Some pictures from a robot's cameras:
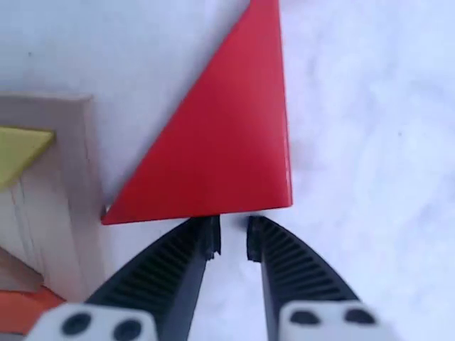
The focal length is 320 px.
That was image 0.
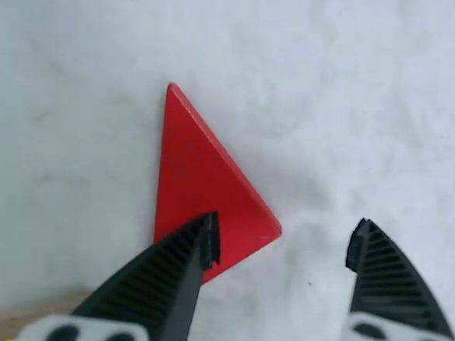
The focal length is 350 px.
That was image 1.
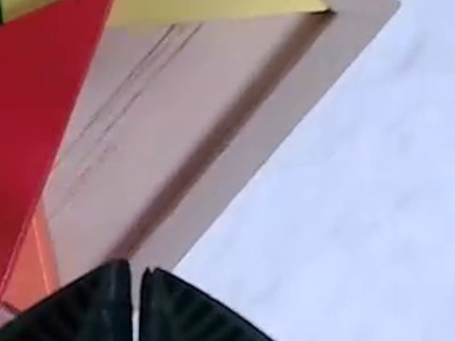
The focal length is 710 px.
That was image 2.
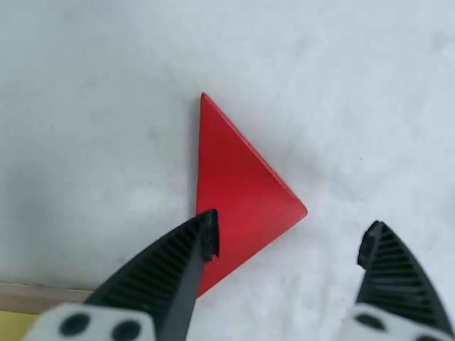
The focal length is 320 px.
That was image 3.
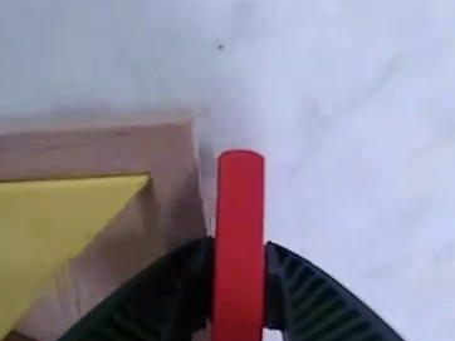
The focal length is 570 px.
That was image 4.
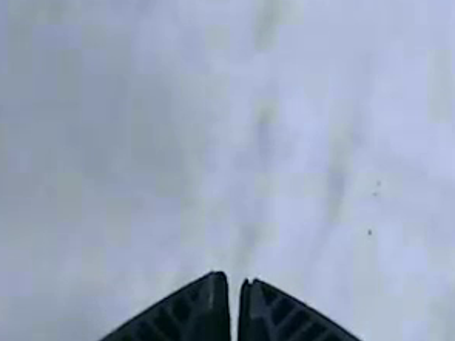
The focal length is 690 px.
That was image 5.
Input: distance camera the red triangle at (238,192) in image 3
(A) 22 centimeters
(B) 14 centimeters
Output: B
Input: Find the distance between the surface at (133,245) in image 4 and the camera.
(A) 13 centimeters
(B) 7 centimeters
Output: A
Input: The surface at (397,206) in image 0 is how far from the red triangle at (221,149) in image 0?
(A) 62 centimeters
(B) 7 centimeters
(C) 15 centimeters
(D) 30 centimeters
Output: B
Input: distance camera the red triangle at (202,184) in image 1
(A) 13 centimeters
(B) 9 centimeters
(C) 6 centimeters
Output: A
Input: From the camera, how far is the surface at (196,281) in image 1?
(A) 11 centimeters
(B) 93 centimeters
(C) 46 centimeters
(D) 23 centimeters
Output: A
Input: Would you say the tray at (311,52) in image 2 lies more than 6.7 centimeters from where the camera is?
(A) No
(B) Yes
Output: B
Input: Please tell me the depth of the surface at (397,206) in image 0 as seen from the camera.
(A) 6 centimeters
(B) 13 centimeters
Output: B
